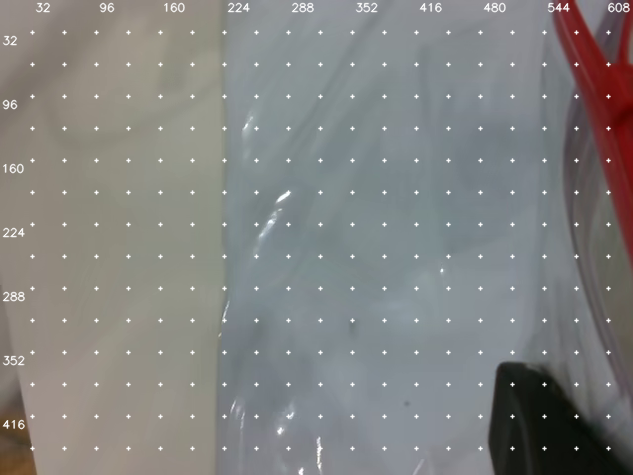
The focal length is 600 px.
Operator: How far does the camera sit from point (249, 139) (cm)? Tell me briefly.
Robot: About 30.3 cm from the camera.
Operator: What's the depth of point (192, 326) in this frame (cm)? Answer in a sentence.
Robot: It's about 28.6 cm away.
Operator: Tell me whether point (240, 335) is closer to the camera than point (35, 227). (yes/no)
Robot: Yes
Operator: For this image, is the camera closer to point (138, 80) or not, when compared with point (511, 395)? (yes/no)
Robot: No
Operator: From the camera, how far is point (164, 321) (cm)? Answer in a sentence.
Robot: The camera is 29.8 cm from point (164, 321).
